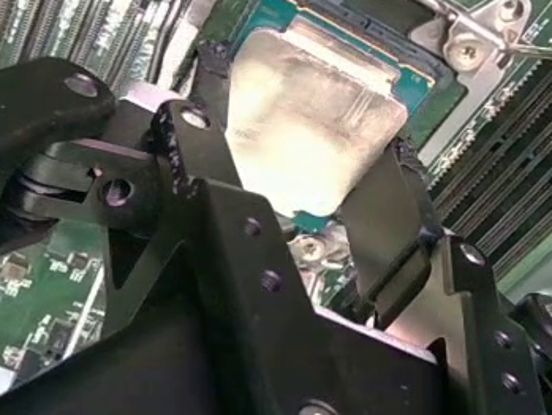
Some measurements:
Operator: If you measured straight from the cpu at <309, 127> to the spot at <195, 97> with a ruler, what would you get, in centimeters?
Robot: About 3.1 centimeters.
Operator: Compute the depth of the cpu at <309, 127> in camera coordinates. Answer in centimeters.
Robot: About 14.7 centimeters.
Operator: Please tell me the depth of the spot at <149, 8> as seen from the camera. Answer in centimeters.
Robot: The spot at <149, 8> sits about 14.2 centimeters away.
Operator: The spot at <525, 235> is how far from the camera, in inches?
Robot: 7.3 inches or so.
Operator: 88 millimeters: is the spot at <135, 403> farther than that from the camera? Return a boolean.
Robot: false
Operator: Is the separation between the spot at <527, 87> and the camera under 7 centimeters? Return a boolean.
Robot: false
